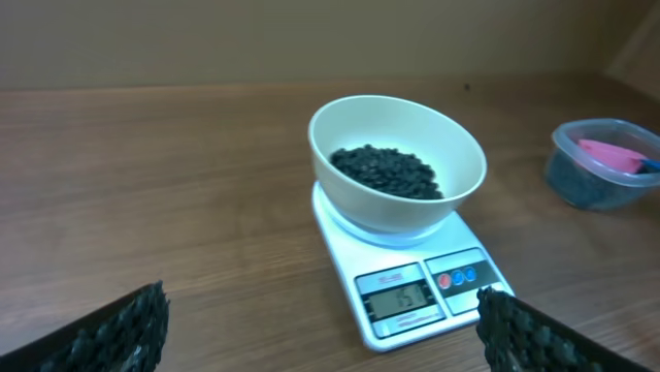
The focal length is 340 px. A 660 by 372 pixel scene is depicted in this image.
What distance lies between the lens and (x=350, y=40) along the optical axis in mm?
585

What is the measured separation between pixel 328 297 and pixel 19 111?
0.472 metres

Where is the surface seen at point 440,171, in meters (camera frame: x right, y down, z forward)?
(0.117, -0.017, 0.359)

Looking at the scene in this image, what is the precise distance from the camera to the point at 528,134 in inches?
22.25

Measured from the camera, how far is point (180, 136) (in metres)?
0.438

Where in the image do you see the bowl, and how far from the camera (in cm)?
[397, 202], 25.4 cm

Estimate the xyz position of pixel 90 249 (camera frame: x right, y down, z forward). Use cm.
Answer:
(-22.0, 5.7, 30.2)

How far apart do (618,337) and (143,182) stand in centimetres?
50.3

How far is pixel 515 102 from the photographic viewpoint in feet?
2.134

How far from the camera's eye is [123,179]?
1.216 feet

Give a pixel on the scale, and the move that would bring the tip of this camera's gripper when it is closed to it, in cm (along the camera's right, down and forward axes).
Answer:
(414, 300), offset (7.2, 6.4, 19.2)

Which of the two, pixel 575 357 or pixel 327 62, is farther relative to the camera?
pixel 327 62

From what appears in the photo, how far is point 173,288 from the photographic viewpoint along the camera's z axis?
0.285 m

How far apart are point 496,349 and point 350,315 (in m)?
0.213

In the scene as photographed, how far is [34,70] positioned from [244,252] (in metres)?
0.423

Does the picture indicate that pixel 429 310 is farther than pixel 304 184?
No

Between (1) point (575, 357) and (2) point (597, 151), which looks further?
(2) point (597, 151)

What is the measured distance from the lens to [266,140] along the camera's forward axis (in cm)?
45.9

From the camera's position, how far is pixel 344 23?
560 mm
